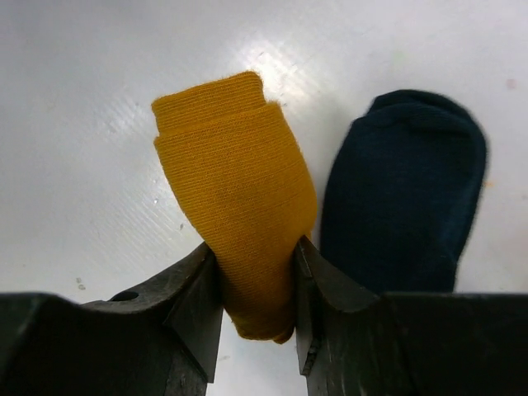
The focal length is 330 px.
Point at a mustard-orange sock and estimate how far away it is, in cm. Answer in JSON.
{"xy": [237, 173], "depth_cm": 10.2}
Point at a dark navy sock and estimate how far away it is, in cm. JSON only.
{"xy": [404, 185], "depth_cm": 17.8}
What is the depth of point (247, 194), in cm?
10.3
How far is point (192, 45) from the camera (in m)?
0.189
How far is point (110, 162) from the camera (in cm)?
20.3
